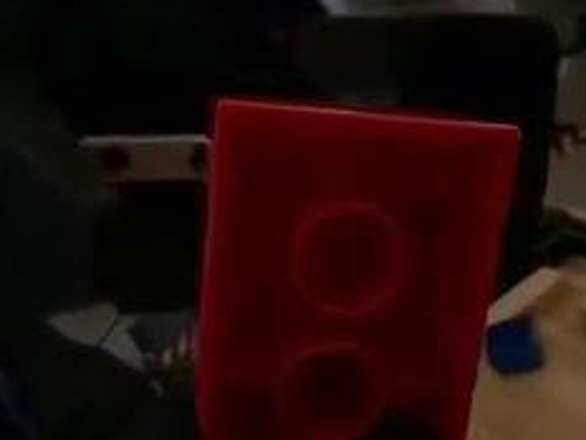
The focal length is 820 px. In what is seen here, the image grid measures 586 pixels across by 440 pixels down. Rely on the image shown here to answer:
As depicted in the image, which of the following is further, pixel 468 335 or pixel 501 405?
pixel 501 405

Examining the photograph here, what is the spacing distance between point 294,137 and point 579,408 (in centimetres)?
47.6

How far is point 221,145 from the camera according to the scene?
0.09m

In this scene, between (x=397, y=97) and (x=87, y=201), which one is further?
(x=397, y=97)

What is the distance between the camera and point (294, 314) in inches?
3.51

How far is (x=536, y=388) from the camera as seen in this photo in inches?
21.45

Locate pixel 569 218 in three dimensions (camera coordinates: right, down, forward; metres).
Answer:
(0.205, 0.001, 0.645)

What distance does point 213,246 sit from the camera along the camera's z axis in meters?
0.09

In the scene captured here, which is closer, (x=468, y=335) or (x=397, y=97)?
(x=468, y=335)

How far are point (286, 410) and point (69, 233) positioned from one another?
0.118ft

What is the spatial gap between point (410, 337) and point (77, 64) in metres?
0.11

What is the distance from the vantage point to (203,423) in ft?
0.30

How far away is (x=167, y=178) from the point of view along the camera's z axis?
0.583 ft

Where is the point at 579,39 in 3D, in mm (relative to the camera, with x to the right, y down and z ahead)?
(1037, -654, 3202)

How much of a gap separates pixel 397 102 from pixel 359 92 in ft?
0.06

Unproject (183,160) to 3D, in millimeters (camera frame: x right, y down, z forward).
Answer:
(-24, -13, 177)

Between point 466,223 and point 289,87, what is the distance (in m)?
0.09

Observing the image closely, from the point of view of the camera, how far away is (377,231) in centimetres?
8.9

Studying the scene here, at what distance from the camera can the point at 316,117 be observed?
8.6cm

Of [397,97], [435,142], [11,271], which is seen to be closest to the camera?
[435,142]

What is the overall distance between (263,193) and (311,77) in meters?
0.08

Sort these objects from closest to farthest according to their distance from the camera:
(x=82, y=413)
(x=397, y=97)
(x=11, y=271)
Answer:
(x=11, y=271) < (x=397, y=97) < (x=82, y=413)

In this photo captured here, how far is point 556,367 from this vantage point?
55.2 cm
